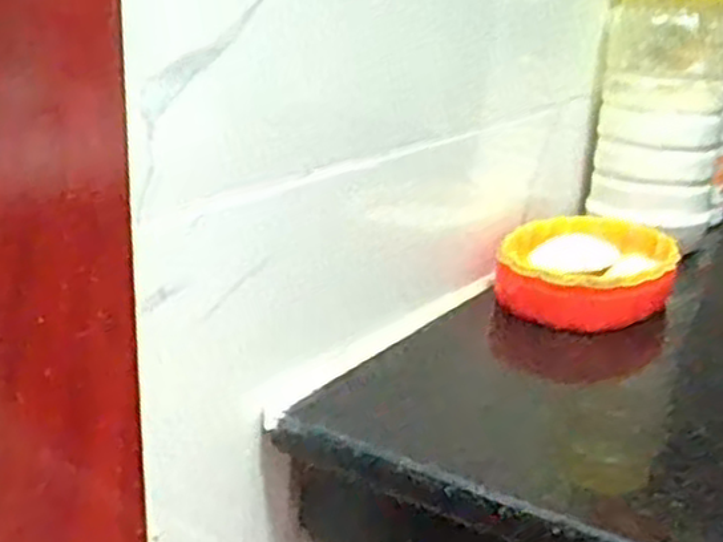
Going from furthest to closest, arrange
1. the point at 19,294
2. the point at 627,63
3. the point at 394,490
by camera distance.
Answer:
the point at 627,63 > the point at 394,490 > the point at 19,294

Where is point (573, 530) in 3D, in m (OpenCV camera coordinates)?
(0.072, 0.088, 0.322)

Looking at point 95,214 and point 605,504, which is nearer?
point 95,214

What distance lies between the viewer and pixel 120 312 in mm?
301

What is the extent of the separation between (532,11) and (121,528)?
0.461m

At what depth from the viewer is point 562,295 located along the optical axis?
1.585 ft

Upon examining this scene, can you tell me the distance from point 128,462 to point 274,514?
0.134 metres

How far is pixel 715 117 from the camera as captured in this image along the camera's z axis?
59.3 cm

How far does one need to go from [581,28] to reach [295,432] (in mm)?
363

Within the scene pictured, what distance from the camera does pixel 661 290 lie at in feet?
1.679

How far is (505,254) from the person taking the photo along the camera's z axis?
1.671 feet

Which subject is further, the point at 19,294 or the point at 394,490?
the point at 394,490

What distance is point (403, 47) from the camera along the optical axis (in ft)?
2.414

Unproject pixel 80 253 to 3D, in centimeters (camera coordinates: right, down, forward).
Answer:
(-8.0, -0.5, 28.0)

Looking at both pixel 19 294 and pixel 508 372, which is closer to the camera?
pixel 19 294

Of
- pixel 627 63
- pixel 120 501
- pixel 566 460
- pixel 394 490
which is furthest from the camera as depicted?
pixel 566 460

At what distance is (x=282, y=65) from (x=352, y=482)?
0.482 meters

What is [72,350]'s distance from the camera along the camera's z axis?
0.935 feet

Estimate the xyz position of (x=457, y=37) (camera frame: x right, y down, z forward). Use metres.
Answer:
(0.070, -0.170, 0.704)

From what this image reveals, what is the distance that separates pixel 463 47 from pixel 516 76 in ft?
0.167

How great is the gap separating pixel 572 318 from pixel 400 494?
0.167 meters

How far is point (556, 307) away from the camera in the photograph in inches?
19.22

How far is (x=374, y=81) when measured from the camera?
762 millimetres
